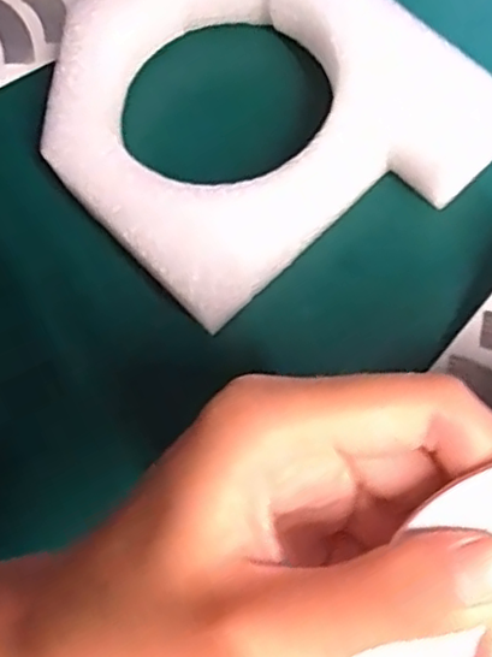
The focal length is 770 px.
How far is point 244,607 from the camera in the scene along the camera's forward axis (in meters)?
0.15

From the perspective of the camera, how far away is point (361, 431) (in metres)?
0.16

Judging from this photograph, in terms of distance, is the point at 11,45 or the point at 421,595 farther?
the point at 11,45

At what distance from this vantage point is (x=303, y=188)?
0.982ft

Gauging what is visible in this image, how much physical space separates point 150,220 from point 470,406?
0.17 meters

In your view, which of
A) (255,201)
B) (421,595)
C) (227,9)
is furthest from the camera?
(227,9)

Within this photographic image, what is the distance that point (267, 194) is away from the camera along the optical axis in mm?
294

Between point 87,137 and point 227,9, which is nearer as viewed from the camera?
point 87,137

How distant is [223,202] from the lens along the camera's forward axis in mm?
292

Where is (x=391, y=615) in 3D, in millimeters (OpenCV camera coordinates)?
(28, 54, 150)

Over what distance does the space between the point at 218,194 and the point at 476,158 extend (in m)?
0.11

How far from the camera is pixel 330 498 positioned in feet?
0.56

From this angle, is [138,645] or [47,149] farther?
[47,149]

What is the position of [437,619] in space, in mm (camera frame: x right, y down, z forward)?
(37, 55, 151)

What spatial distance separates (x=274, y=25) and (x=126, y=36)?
67 millimetres

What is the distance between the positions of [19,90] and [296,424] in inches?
10.36

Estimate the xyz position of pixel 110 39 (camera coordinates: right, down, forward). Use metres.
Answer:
(-0.059, -0.125, 0.325)

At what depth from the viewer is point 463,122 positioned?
0.30 m

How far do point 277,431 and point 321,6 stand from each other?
21.5cm

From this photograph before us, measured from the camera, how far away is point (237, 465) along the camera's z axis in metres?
0.16

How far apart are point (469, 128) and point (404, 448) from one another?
0.19m

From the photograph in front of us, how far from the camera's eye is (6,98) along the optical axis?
35.5 cm

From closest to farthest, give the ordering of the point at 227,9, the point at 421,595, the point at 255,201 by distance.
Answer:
the point at 421,595 → the point at 255,201 → the point at 227,9
